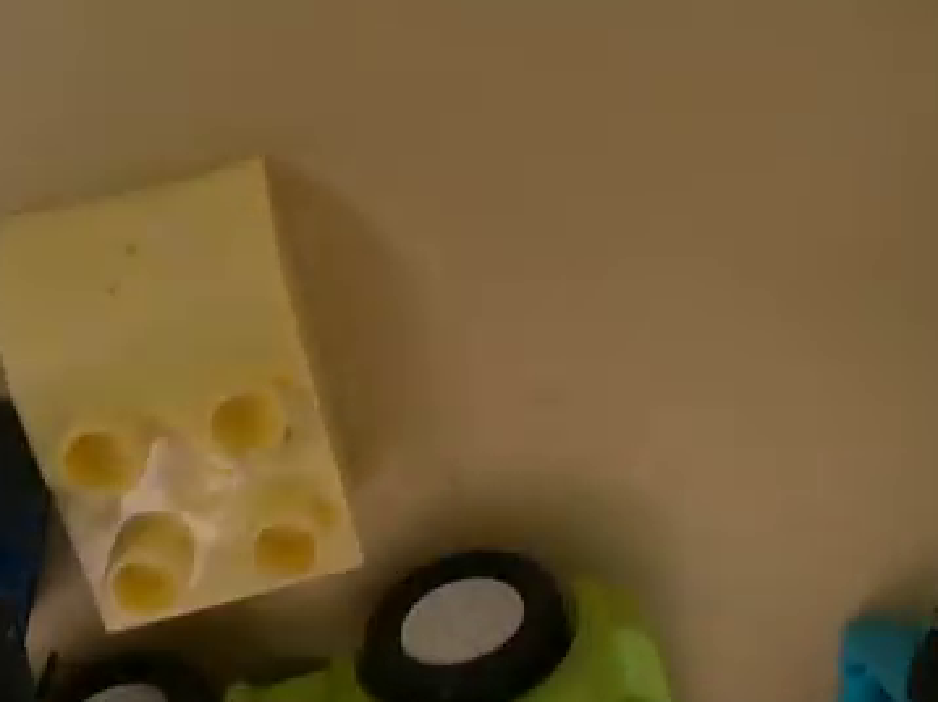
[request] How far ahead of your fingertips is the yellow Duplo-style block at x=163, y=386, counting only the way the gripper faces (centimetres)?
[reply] Roughly 3.1 centimetres ahead of the tips.
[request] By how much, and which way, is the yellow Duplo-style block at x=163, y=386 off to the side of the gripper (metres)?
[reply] Around 0.035 metres left.
